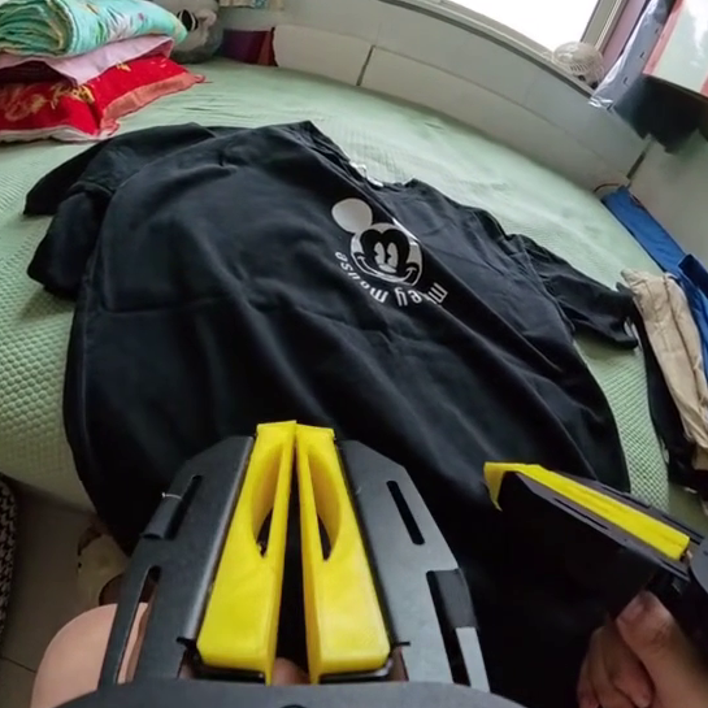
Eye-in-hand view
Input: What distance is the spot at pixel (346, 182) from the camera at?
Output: Approx. 45.3 cm
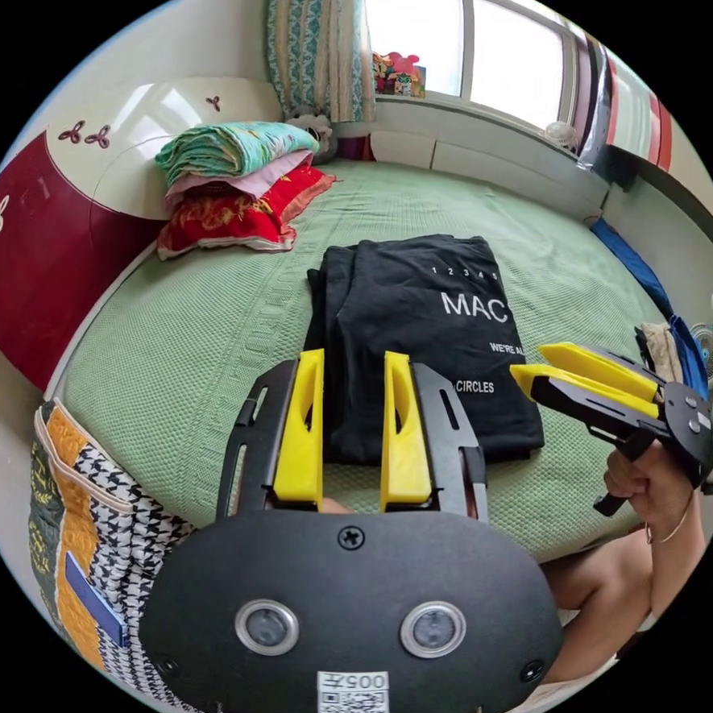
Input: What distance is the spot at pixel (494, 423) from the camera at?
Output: Approx. 24.5 cm
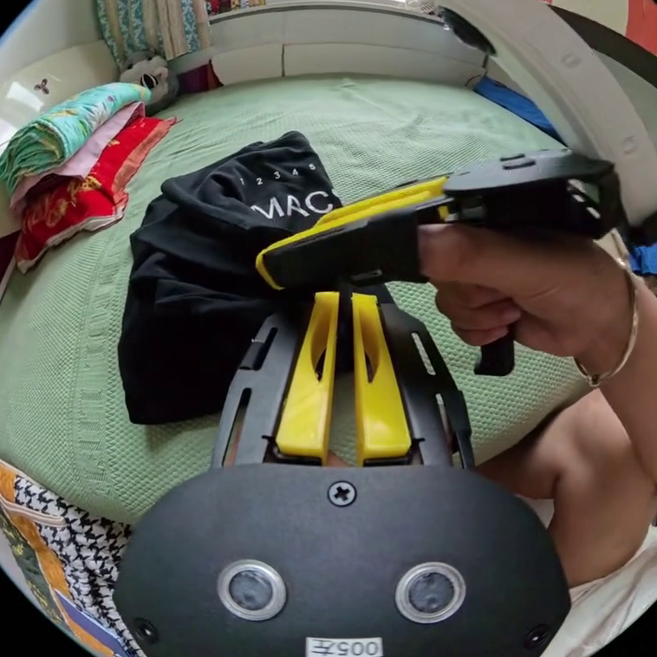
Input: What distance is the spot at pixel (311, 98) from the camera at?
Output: Approx. 66.7 cm
